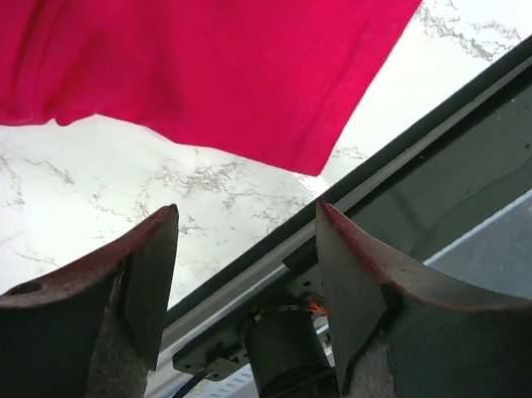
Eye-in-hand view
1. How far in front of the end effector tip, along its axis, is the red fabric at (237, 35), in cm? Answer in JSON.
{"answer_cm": 9.6}
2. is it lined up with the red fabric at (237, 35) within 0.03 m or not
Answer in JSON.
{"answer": true}
